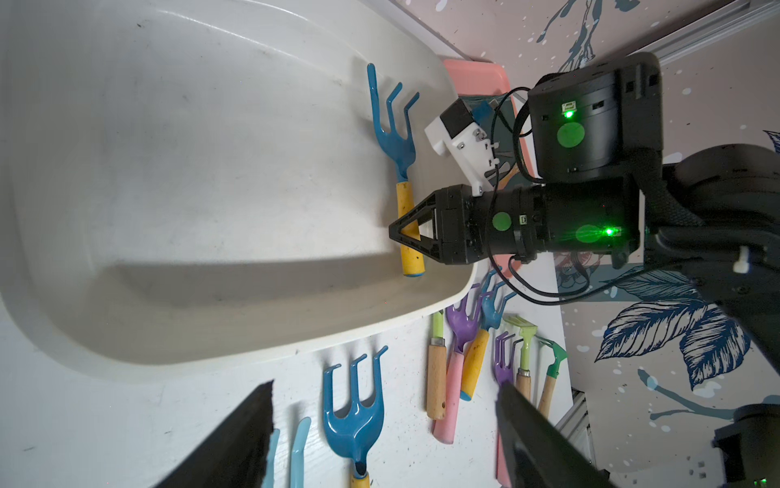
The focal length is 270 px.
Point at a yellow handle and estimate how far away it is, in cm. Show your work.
Pixel: (475, 354)
Opposite edges: (462, 399), (482, 329)
Span in the image = sqrt((482 - 462)^2 + (399 - 329)^2) = 73 px
True span: about 10.2 cm
Distance from the camera = focal length * true span / span in the image = 270 * 10.2 / 73 = 37.7 cm
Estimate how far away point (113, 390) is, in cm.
17.7
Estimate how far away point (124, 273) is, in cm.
18.4
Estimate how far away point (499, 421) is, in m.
0.093
